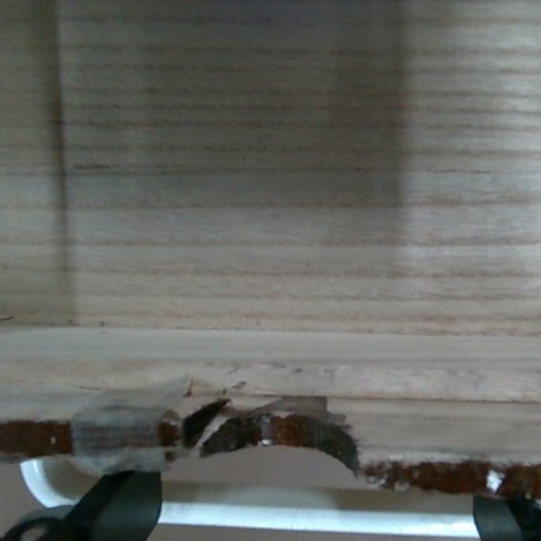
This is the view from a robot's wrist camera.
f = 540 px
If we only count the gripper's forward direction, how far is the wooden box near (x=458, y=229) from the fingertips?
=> The wooden box is 2.4 cm ahead.
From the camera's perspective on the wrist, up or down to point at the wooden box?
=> Needs to go up.
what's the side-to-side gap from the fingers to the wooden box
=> 4.7 cm to the right to line up with the wooden box.
